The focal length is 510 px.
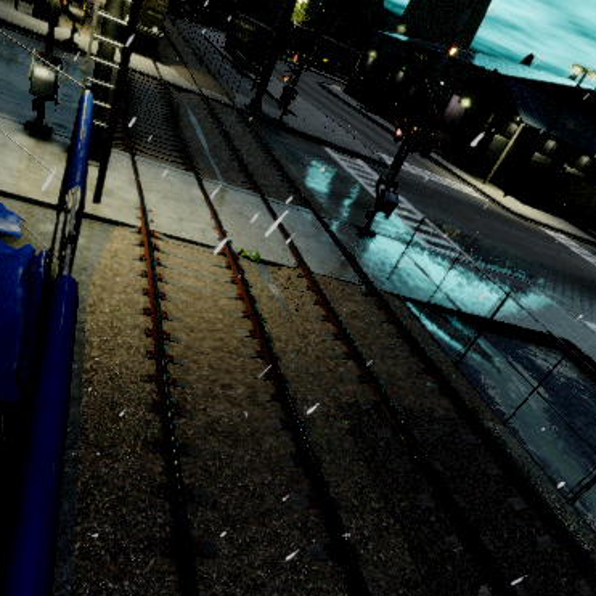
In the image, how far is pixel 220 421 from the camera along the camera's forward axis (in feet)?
24.4

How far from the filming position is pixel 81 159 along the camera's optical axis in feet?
18.0

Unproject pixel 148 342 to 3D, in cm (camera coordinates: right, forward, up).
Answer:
(-250, 834, -76)

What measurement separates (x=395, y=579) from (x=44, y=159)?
1269 cm

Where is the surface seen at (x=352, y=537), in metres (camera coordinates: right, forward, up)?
(0.72, 6.51, -3.17)

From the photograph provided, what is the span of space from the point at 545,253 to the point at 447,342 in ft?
73.1

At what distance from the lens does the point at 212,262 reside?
12.3 m

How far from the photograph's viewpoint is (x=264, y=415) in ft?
26.2

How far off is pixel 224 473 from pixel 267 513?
79 centimetres

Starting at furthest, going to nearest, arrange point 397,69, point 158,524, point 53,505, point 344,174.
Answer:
point 397,69 > point 344,174 > point 158,524 > point 53,505

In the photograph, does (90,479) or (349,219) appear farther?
(349,219)

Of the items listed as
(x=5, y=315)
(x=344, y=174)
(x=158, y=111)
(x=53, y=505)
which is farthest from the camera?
(x=344, y=174)

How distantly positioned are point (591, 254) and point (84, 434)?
139ft

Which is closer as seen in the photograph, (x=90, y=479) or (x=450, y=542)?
(x=90, y=479)

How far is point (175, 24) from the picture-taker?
61.3 m

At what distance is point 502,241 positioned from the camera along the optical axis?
3085cm

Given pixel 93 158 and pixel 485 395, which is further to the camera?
pixel 93 158

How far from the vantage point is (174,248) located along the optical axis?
12206 mm

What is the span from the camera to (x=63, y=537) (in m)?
4.99

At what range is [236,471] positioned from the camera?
669 centimetres

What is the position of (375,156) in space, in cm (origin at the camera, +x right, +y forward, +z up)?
(500, 3731, 929)

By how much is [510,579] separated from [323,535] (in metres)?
2.94

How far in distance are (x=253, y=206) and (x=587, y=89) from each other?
49244mm
